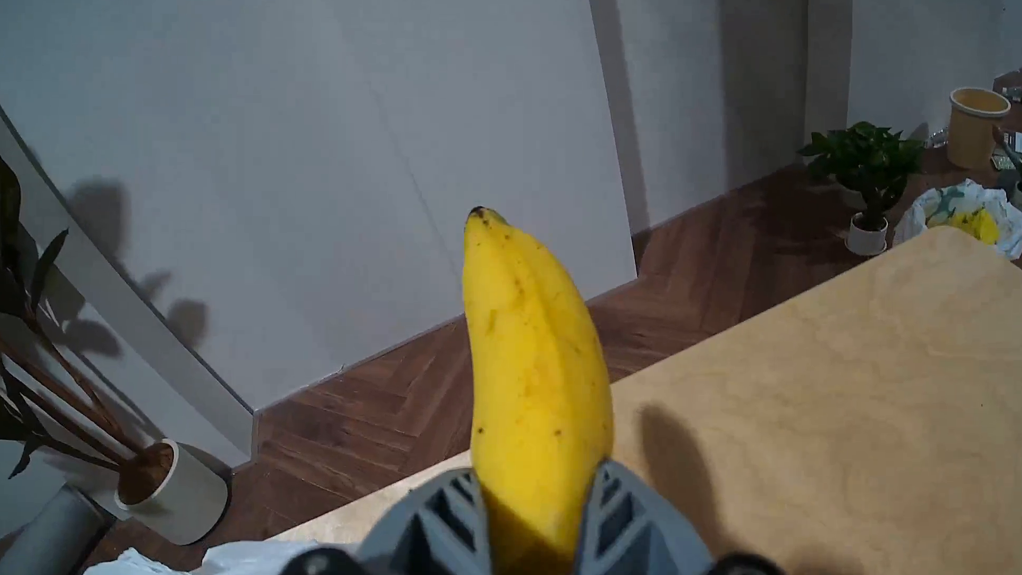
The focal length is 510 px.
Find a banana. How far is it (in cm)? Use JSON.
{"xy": [542, 433], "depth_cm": 11.0}
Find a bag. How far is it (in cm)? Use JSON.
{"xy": [936, 208], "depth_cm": 111.1}
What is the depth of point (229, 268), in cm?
131.3
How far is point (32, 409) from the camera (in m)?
1.00
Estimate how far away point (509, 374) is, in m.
0.12
